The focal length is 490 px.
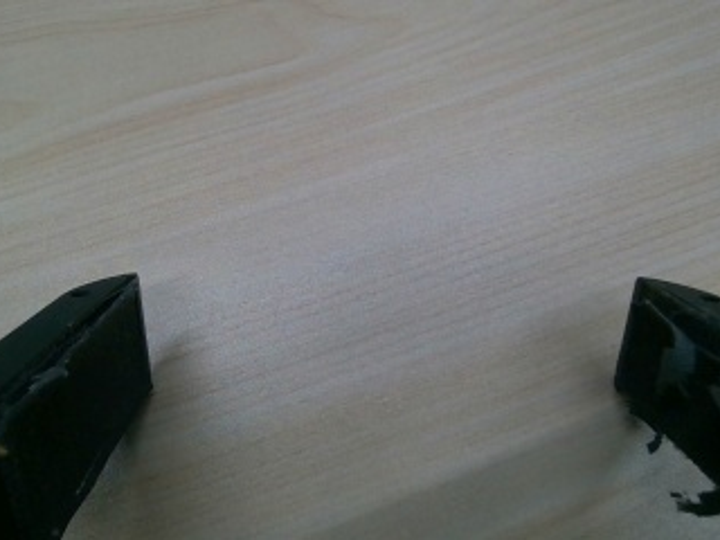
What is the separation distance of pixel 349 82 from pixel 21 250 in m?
0.093

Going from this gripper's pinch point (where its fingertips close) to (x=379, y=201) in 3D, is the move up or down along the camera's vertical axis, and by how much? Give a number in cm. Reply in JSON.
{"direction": "up", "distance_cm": 2.4}

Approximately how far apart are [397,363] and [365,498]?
26 mm

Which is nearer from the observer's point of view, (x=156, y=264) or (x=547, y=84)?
(x=156, y=264)

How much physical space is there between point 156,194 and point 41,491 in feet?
0.245

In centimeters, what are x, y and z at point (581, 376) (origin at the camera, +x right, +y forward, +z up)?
(4.5, 10.2, -2.2)

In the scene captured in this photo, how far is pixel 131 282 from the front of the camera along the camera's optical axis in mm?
81

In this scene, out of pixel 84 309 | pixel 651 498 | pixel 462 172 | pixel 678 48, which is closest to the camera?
pixel 84 309

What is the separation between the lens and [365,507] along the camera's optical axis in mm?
90

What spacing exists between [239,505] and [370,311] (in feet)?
0.150

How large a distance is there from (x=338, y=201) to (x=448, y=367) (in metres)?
0.047

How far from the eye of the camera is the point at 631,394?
0.091m

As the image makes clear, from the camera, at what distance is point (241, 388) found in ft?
0.322

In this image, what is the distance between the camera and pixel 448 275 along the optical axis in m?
0.111

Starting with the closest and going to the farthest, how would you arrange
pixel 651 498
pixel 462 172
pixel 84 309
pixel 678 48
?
pixel 84 309 → pixel 651 498 → pixel 462 172 → pixel 678 48

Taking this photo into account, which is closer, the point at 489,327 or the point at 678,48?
the point at 489,327

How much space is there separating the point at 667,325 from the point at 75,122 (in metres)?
0.141

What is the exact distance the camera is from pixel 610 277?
0.111m

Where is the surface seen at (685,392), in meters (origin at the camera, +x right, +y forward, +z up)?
(0.048, 0.075, -0.018)

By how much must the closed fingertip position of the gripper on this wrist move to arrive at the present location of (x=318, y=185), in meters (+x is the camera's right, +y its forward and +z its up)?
(-0.015, 0.006, 0.028)

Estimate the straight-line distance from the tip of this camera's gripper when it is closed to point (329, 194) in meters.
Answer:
0.029

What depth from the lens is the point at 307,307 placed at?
4.18 inches

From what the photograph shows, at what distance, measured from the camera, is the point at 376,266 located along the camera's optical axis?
0.111 meters

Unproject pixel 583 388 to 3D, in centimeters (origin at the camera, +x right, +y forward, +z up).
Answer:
(4.5, 10.1, -2.4)

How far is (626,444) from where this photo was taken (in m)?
0.097

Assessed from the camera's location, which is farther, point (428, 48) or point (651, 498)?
point (428, 48)

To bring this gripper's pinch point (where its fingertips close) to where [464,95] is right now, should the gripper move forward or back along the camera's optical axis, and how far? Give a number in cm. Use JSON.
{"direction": "forward", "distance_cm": 2.0}
